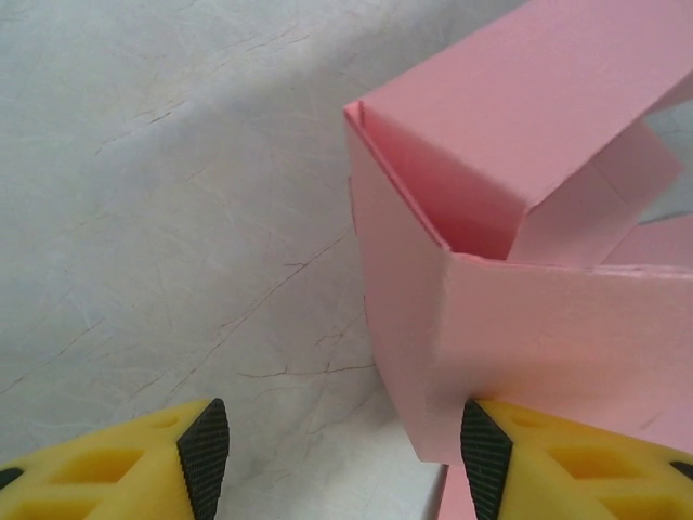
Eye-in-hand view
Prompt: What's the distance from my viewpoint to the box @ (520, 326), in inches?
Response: 2.9

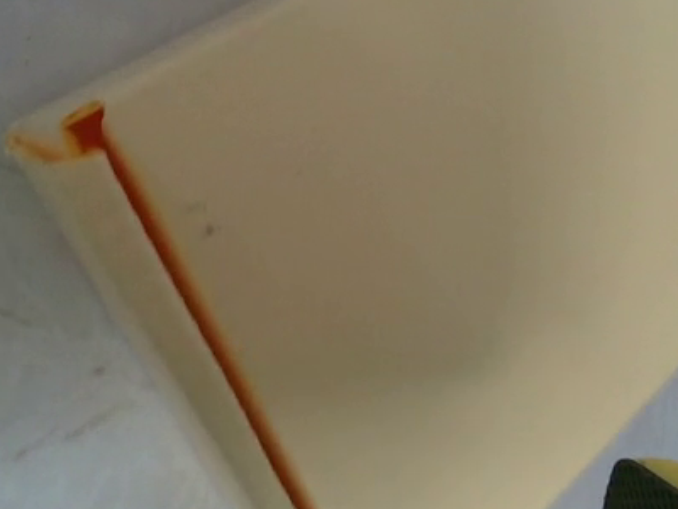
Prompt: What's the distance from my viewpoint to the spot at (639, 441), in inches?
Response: 8.8

